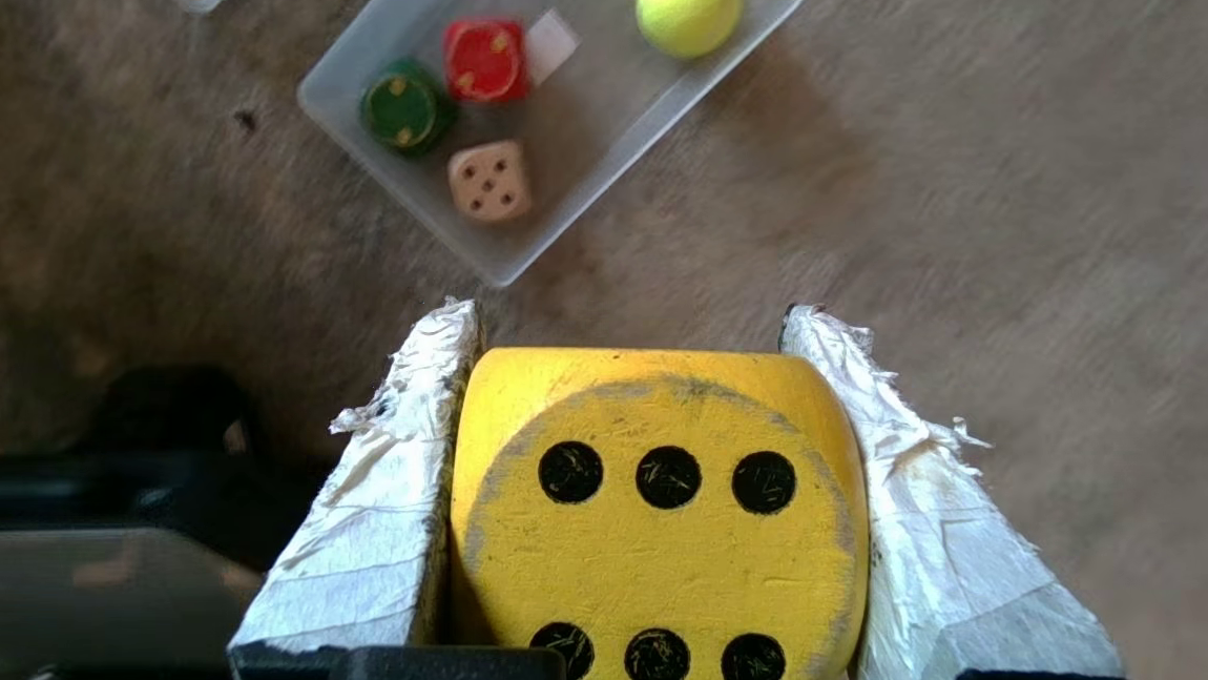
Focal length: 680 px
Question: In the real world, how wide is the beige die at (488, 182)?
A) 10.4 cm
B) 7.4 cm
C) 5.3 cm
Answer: C

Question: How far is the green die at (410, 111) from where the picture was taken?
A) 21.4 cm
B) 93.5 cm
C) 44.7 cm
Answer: C

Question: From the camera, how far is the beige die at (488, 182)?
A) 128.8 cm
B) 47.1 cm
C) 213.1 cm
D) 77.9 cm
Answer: B

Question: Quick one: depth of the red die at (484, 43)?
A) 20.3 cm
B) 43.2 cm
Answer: B

